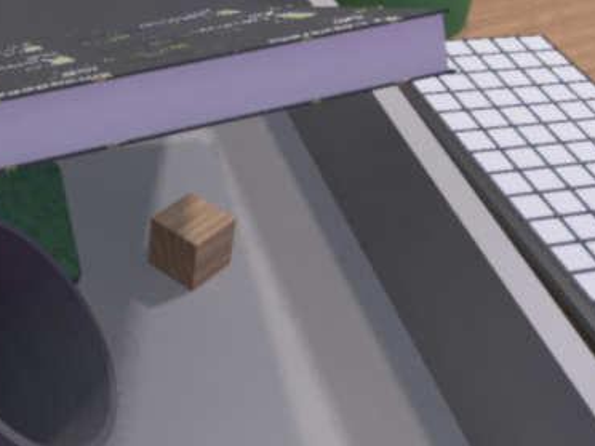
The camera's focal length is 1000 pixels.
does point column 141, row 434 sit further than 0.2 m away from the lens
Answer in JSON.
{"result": true}

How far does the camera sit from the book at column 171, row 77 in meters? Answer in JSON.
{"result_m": 0.274}

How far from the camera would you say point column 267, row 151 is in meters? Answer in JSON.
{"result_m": 0.517}

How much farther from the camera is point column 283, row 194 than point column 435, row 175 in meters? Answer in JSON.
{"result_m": 0.097}

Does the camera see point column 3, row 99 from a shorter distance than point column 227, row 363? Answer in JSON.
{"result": true}

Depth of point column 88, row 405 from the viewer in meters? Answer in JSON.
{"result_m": 0.278}

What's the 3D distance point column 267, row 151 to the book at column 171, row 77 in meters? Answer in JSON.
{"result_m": 0.244}

